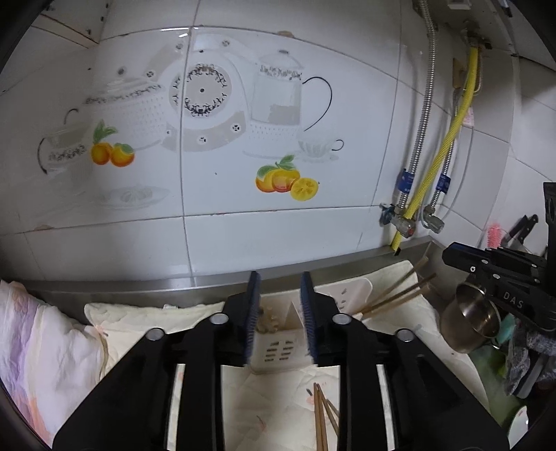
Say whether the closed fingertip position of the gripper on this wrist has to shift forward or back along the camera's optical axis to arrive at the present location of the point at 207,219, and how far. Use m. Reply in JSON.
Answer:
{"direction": "forward", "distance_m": 0.158}

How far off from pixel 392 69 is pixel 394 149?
0.155 m

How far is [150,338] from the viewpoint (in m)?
0.063

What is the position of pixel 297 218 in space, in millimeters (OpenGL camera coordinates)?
(29, 10, -343)

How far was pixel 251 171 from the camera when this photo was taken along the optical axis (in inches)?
10.92

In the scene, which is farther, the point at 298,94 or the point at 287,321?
the point at 287,321

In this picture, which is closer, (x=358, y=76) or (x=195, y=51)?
(x=195, y=51)

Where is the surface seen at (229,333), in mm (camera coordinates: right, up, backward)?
(-21, -45, -78)

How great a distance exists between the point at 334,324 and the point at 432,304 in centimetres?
58.3

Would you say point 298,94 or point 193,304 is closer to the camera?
point 298,94

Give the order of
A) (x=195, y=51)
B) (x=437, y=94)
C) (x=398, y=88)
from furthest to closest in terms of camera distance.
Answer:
(x=437, y=94) → (x=398, y=88) → (x=195, y=51)

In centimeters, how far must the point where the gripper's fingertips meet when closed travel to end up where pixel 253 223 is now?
19.5

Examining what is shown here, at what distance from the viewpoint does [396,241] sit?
467mm

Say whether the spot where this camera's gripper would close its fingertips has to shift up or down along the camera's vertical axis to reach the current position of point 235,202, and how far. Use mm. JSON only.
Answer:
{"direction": "up", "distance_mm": 65}

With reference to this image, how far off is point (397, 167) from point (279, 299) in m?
0.328

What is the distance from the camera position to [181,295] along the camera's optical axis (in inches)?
11.78

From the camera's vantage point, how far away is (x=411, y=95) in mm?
295

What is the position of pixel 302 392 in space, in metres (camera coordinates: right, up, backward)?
(0.037, -0.272, -0.264)

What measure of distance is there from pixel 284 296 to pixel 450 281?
53.3 centimetres

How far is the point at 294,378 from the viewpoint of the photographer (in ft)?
0.945

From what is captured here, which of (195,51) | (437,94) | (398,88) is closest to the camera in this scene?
(195,51)

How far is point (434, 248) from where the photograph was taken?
0.523 meters

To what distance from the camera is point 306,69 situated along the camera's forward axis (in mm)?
227

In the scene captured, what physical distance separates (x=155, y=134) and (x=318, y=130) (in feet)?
0.709

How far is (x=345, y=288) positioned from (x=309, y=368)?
0.157 m

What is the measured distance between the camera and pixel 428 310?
1.406 ft

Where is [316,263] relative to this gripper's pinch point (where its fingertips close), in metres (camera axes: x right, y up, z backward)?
(0.070, -0.041, -0.269)
